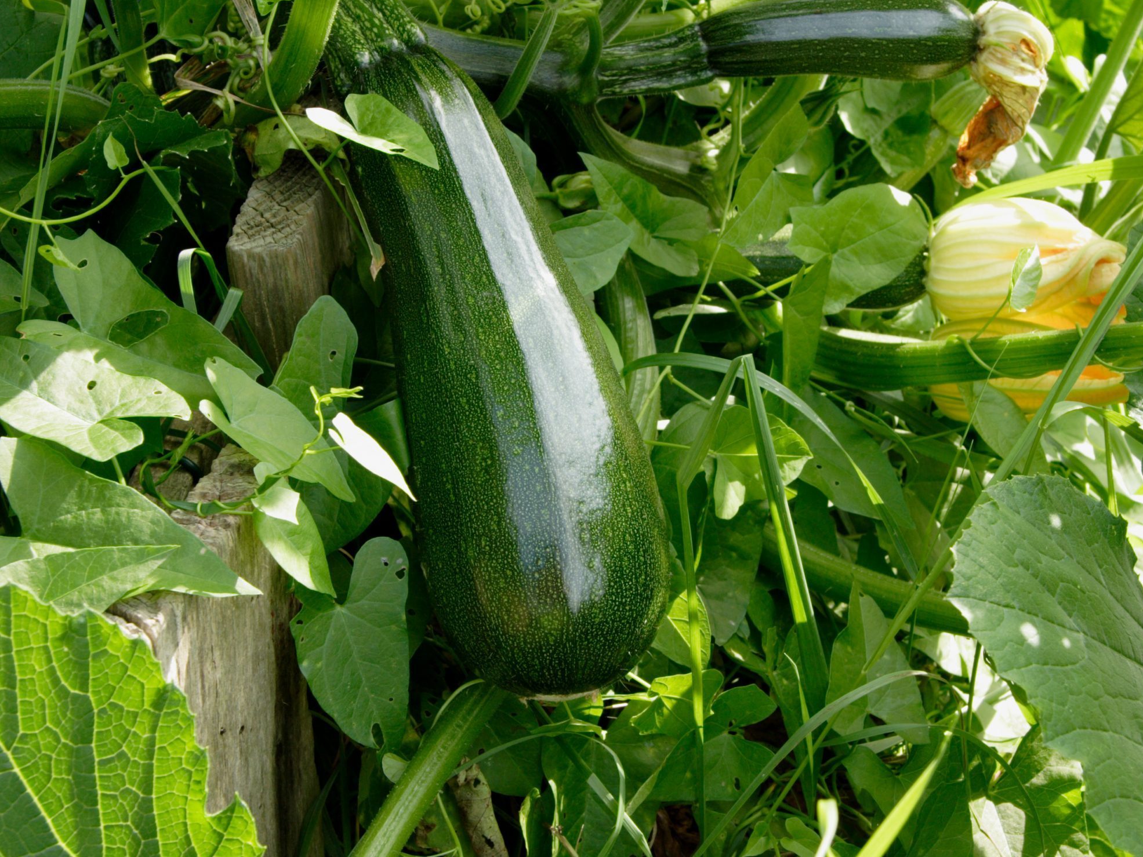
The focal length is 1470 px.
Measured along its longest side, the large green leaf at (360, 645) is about 6 centimeters.
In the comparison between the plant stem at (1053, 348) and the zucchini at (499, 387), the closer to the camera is the zucchini.
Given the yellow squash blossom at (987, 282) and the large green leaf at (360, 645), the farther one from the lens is the yellow squash blossom.
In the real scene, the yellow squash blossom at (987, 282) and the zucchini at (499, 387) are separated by 23 centimeters, point to point.
